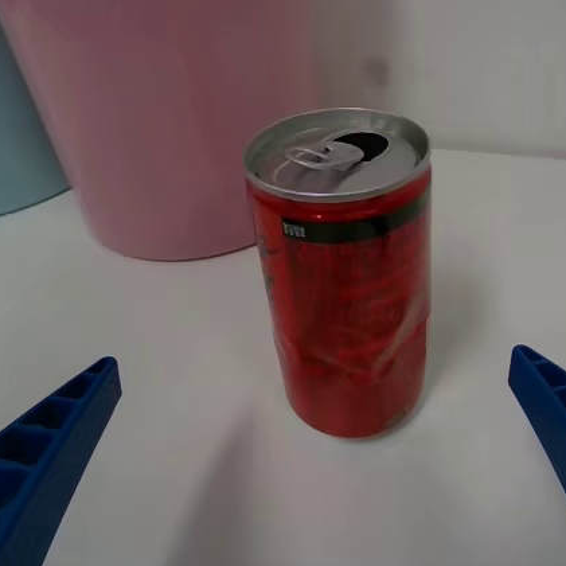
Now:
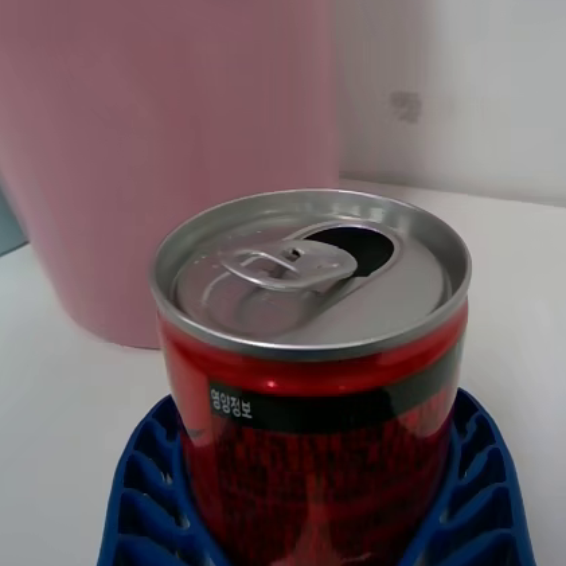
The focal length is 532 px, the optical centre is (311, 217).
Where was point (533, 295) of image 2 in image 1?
[476, 215]
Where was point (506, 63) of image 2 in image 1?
[455, 32]
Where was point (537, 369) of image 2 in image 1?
[473, 263]
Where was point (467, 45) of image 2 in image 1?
[422, 17]
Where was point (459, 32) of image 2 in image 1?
[415, 7]
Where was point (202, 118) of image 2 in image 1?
[205, 64]
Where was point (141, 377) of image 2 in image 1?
[160, 279]
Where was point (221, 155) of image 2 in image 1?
[220, 94]
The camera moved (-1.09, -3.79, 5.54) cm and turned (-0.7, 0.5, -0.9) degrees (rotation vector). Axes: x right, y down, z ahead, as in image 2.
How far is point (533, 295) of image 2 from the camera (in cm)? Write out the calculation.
In image 1: (476, 215)
Lens distortion: small
Without the rotation = (476, 215) rotated by (0.7, -0.5, 0.9) degrees = (471, 211)
Disparity in y = 211 - 295 = -84 px
Pixels from centre = 211 - 217 = -6 px
Depth = (focal length * move down - pixels from centre * move ahead) / disparity = (532 * (-3.79) - (-6) * 5.54) / (-84) = (-2016.28 - (-33.24)) / (-84) = -1983.04 / (-84) = 23.6 cm
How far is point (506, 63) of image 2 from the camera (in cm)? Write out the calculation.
In image 1: (455, 32)
Lens distortion: small
Without the rotation = (455, 32) rotated by (0.7, -0.5, 0.9) degrees = (454, 27)
Disparity in x = 454 - 506 = -52 px
Pixels from centre = 454 - 311 = 143 px
Depth = (focal length * move right - pixels from centre * move ahead) / disparity = (532 * (-1.09) - 143 * 5.54) / (-52) = (-579.88 - 792.22) / (-52) = -1372.1 / (-52) = 26.4 cm
